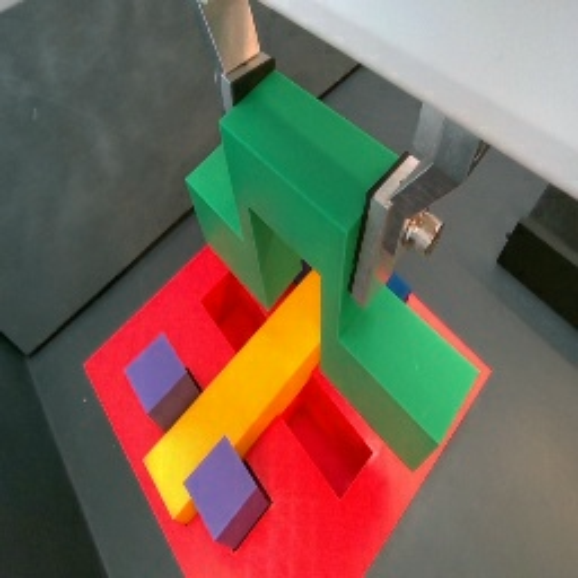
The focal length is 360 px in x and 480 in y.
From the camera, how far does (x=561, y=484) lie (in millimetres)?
277

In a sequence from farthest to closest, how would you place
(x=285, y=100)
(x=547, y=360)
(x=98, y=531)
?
(x=547, y=360) → (x=98, y=531) → (x=285, y=100)

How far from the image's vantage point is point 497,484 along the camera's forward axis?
28.1 cm

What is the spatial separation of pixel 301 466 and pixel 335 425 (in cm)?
4.5

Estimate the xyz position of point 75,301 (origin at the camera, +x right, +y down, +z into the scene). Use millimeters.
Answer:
(-217, 8, 369)

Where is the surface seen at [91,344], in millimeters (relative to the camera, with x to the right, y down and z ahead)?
(-196, 41, 361)

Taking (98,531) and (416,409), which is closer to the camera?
(416,409)

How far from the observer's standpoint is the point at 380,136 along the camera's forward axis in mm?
450

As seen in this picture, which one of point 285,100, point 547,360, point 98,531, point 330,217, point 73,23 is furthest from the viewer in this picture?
point 73,23

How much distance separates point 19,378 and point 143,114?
23.5cm

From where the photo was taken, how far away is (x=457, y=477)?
285 millimetres

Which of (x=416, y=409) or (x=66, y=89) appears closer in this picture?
(x=416, y=409)

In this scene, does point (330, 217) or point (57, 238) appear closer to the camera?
point (330, 217)

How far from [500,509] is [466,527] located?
30 millimetres

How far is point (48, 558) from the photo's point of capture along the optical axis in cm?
24.8

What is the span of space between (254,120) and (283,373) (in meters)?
0.144

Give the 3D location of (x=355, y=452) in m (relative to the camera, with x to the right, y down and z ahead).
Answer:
(0.057, 0.094, 0.273)

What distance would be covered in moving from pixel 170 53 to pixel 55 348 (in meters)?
0.268

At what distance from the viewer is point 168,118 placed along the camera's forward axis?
39.4 cm

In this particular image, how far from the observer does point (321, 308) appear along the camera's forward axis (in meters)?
0.155

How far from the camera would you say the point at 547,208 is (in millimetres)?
364

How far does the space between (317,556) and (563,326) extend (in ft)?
0.931

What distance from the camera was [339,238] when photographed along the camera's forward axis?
0.379 ft
